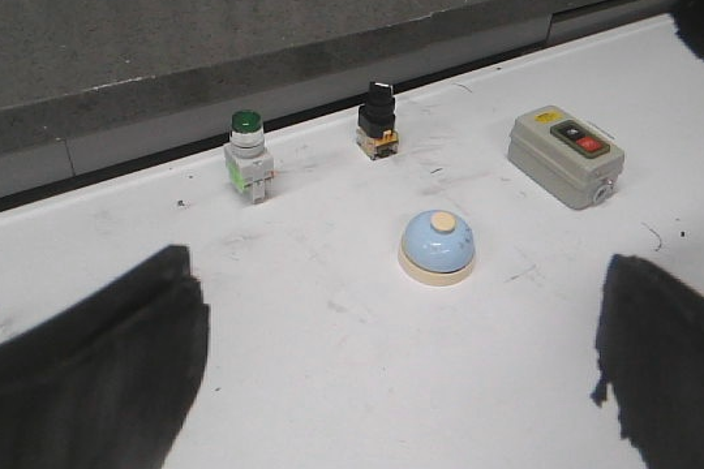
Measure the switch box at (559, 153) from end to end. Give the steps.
Actual size ≈ 10.7 cm
Opposite edges: (514, 126), (613, 186)
Size in pixels = √((613 − 514)² + (186 − 126)²) = 116 px
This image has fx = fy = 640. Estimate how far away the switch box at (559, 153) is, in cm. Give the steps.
Distance from the camera = focal length × actual size ÷ size in pixels = 640 × 10.7 ÷ 116 = 59.0 cm
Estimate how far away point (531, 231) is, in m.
0.57
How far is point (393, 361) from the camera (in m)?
0.45
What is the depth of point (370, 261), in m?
0.52
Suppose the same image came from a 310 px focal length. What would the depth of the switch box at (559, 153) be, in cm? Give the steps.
Distance from the camera = focal length × actual size ÷ size in pixels = 310 × 10.7 ÷ 116 = 28.6 cm
